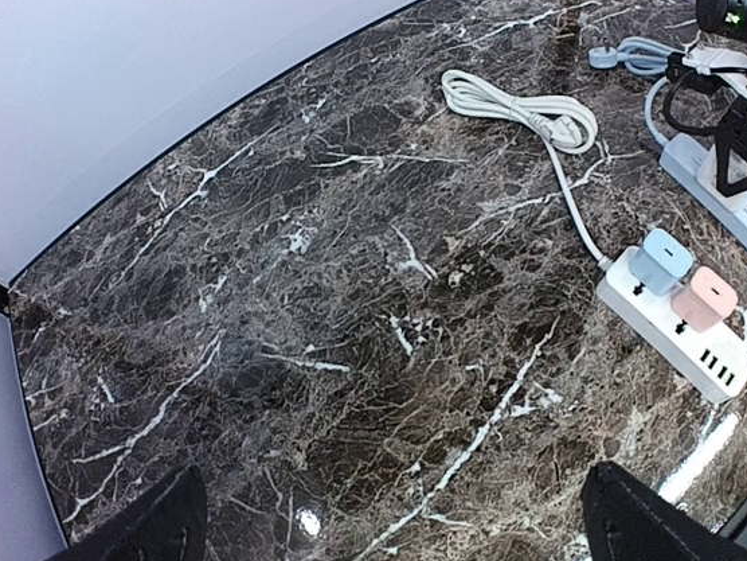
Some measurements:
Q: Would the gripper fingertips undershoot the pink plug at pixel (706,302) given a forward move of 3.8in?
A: Yes
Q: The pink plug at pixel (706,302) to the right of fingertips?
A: Yes
